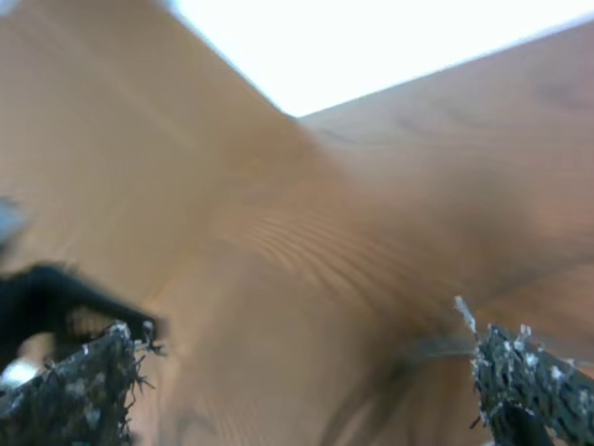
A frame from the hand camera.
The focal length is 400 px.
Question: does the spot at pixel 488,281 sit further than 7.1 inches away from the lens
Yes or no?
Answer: Yes.

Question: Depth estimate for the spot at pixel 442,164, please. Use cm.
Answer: 39.6 centimetres.

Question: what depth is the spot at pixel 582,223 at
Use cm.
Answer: 24.6 centimetres.

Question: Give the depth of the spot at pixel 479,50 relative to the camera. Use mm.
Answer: 484 millimetres.

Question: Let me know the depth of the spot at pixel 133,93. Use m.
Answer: 0.871 metres.

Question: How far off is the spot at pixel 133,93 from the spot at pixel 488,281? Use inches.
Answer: 33.0 inches.

